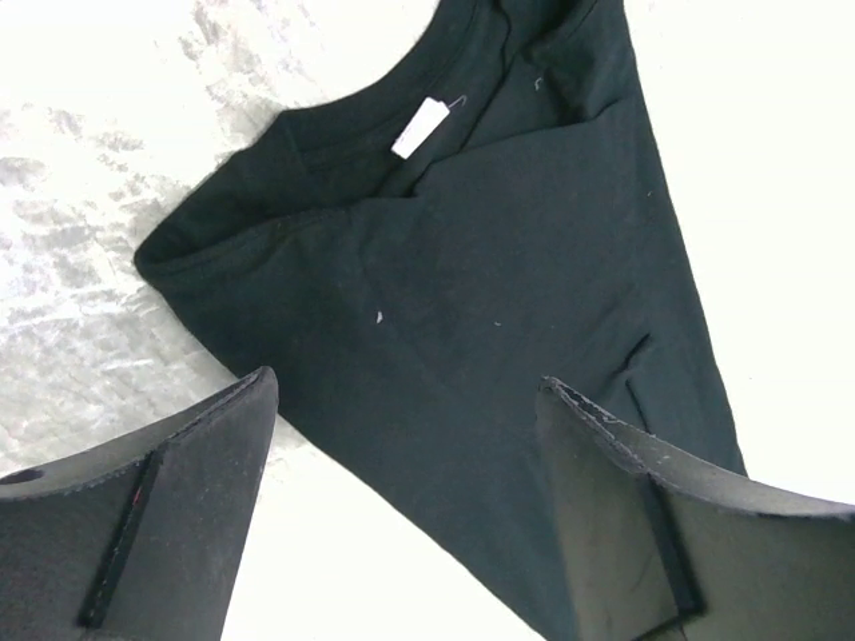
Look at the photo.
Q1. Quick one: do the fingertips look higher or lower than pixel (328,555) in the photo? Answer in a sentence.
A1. In the photo, the fingertips appear higher than pixel (328,555).

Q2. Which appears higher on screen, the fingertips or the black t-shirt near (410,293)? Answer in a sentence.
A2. The black t-shirt near (410,293) is higher in the image.

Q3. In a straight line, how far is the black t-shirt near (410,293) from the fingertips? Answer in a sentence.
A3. The gap from the gripper tips to the black t-shirt is around 14.4 cm.

